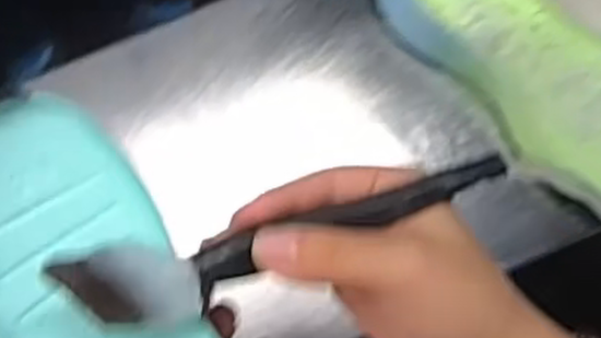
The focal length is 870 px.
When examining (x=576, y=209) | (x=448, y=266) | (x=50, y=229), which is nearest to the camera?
(x=448, y=266)

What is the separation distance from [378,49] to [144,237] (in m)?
0.271

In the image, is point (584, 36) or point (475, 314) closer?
point (475, 314)

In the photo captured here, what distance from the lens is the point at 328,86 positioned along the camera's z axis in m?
0.578

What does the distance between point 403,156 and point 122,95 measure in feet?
0.607

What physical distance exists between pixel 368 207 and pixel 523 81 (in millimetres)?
275

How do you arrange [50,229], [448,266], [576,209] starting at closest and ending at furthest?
[448,266] → [50,229] → [576,209]

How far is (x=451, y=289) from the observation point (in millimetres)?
312

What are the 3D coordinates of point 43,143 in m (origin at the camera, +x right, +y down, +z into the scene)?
(-0.103, -0.010, 0.342)

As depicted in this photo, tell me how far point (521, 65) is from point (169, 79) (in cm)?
22.3

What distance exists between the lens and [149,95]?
22.10 inches

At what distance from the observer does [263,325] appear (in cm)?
53.7

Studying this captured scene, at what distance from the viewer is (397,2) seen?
0.556 metres

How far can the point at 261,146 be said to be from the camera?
570 mm

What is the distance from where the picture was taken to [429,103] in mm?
576

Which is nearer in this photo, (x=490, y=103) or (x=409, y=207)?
(x=409, y=207)

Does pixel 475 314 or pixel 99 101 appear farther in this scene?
pixel 99 101

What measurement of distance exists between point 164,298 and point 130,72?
0.912 feet

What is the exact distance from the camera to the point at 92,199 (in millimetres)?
352

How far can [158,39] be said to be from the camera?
57.3 cm

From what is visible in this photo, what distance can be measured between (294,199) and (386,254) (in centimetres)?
4.1

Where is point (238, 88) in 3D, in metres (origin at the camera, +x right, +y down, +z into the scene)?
(-0.041, -0.053, 0.576)

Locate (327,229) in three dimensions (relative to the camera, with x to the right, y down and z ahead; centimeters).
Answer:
(0.9, 2.1, 31.2)
